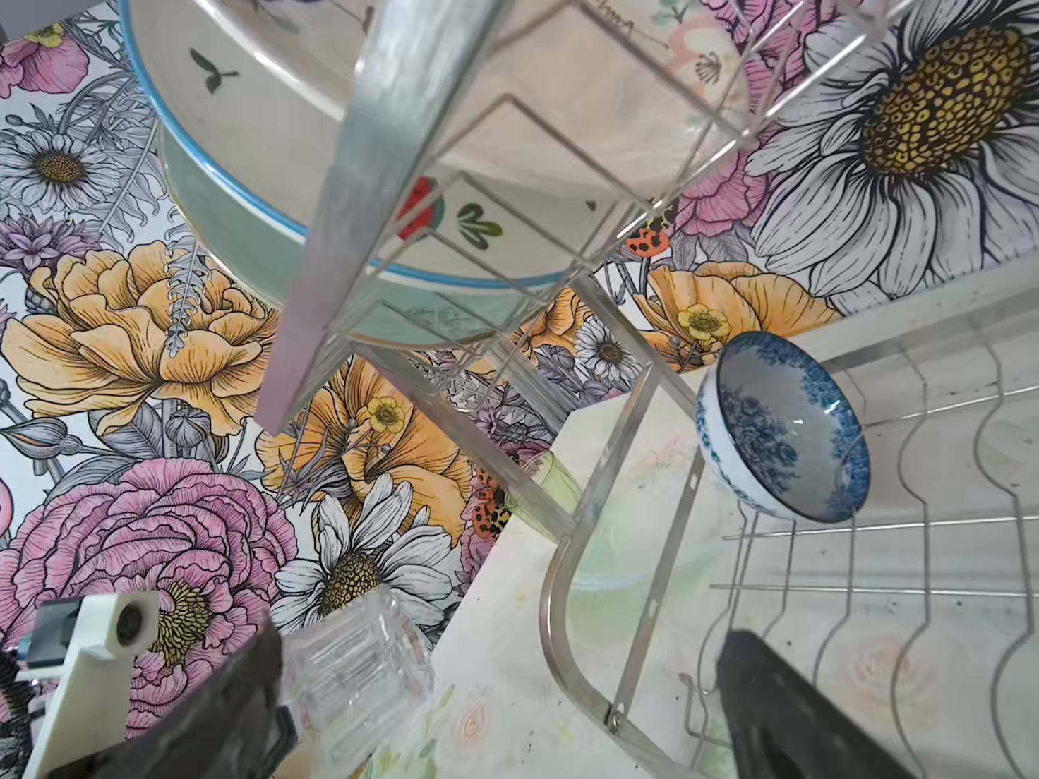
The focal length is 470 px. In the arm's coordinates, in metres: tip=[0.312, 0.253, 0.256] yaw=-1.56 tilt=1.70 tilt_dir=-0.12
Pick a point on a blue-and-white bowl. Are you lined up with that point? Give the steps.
Blue-and-white bowl: pixel (779, 428)
Going straight down, the gripper lands: below the image
Gap right in the image ≈ 0.110 m
Gap up in the image ≈ 0.239 m
Image right, in the arm's axes = (cos(yaw), sin(yaw)) = (cos(-1.56), sin(-1.56)) = (0.011, -1.000)
Image up, in the arm's axes = (-sin(yaw), cos(yaw)) = (1.000, 0.011)
Move = gap right × image right + gap up × image up = 0.110 × (0.011, -1.000) + 0.239 × (1.000, 0.011) = (0.240, -0.107) m
New position = tip + move = (0.312, 0.253) + (0.240, -0.107) = (0.552, 0.146) m
Length of the move = √(0.240² + (-0.107)²) = 0.263 m
Lined up (within 0.02 m)? 0.263 ≥ 0.02, so no
